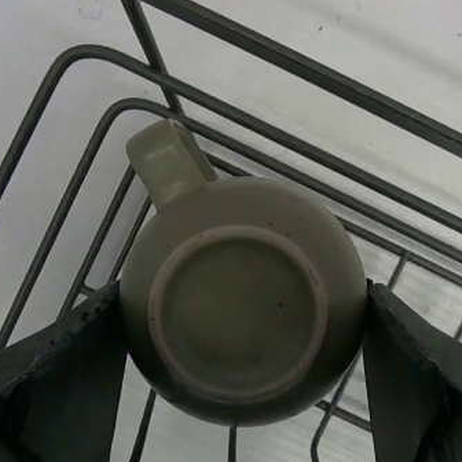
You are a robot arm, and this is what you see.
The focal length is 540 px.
In camera coordinates, the greyish-beige cup at pixel (x=242, y=293) has a depth of 119mm.
Edge to edge, the greyish-beige cup at pixel (x=242, y=293) spans 58mm.
